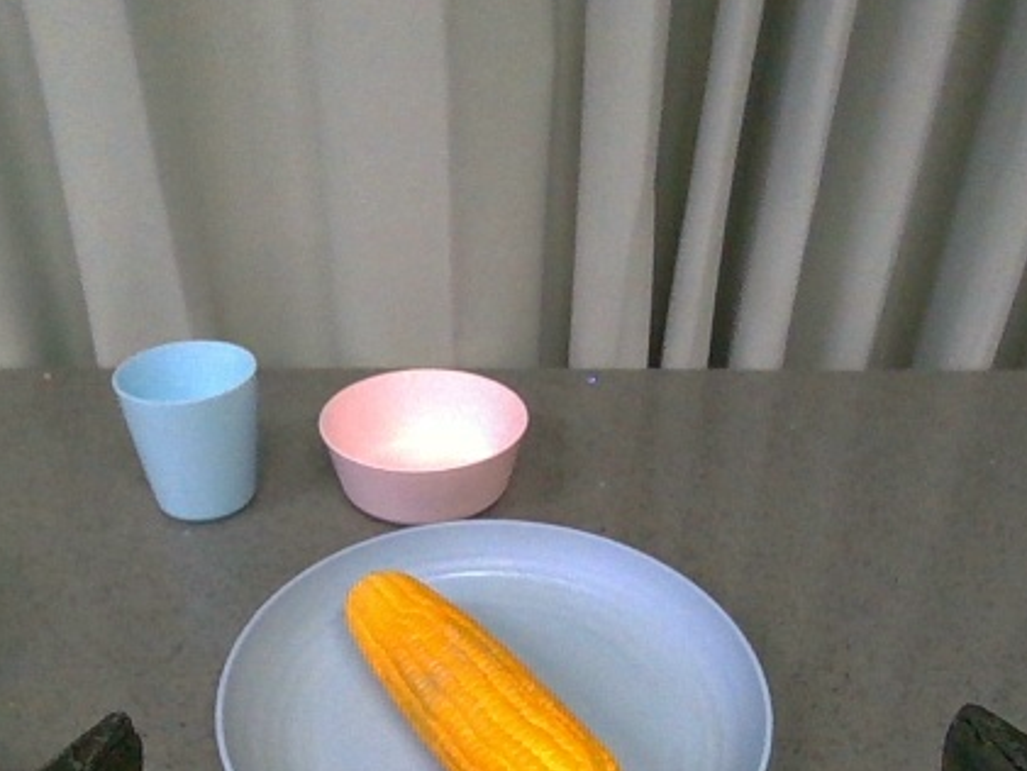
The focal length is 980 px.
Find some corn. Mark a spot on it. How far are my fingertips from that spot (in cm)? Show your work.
Where the fingertips would meet: at (535, 737), depth ~ 10.0 cm
Corn: at (503, 738), depth ~ 35.5 cm
Ahead = object depth - fingertip depth = 35.5 - 10.0 = 25.5 cm
Right of the fingertips ~ 0.8 cm
Down from the fingertips ~ 5.7 cm
Total distance = sqrt(ahead**2 + right**2 + down**2) = sqrt(25.5**2 + 0.8**2 + 5.7**2) = 26.1 cm
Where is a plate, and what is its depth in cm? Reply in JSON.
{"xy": [640, 652], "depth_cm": 45.2}
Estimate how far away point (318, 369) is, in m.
0.761
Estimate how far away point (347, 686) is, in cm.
43.4
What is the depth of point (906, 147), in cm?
63.6
